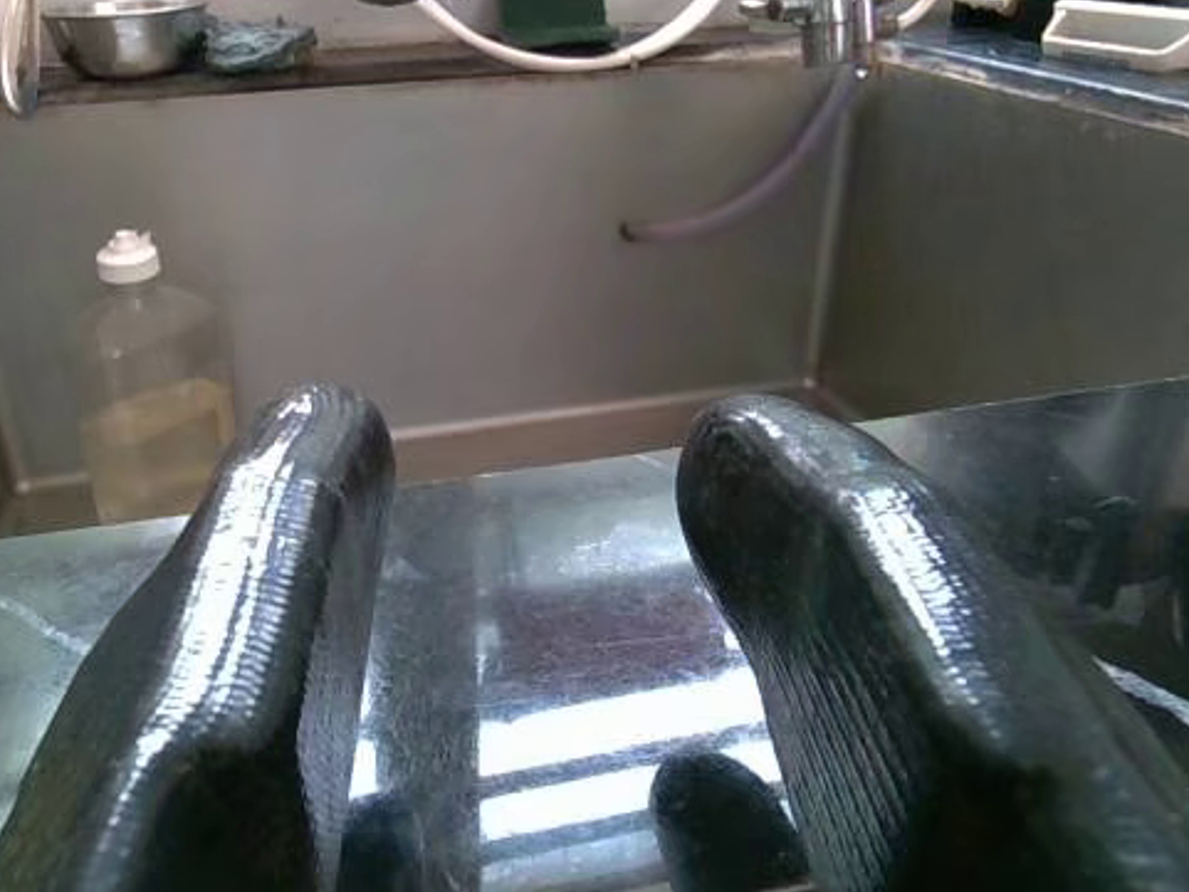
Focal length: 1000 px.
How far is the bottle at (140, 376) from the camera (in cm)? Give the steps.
Actual size: about 7.2 cm
Endpoints: (85, 376), (228, 376)
Size in the image = 228 - 85 = 143 px
Depth = focal length * actual size / size in the image = 1000 * 7.2 / 143 = 50.3 cm
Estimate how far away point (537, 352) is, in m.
0.62
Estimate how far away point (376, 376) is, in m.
0.60
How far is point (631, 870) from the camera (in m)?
0.09
